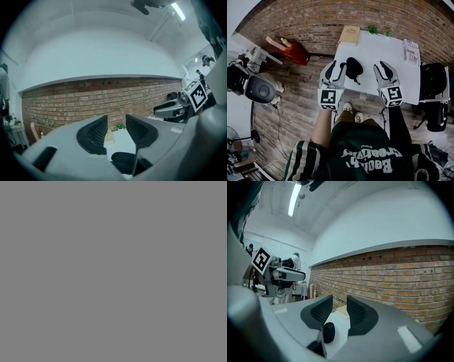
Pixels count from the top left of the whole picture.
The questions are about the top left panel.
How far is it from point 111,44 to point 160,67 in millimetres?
1040

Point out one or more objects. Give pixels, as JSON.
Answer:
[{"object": "glasses case", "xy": [124, 161]}]

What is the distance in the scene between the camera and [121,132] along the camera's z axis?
1.656ft

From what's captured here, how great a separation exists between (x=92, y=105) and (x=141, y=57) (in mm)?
1057

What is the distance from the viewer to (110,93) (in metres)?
0.681

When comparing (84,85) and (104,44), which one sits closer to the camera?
(84,85)

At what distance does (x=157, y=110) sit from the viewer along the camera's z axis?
0.152 m

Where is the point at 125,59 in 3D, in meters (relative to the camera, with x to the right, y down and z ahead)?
(0.150, -0.426, 0.687)

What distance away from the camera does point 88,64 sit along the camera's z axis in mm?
561

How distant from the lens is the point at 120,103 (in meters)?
0.677

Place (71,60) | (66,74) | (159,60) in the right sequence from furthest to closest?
(159,60) → (71,60) → (66,74)

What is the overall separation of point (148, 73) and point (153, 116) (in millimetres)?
713

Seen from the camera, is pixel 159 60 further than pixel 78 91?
Yes

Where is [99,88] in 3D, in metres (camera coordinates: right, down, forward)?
(-0.203, -0.020, 0.668)

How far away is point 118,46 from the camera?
0.730 m

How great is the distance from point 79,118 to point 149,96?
107.2 cm

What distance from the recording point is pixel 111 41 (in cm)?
74.5

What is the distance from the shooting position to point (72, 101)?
559 mm
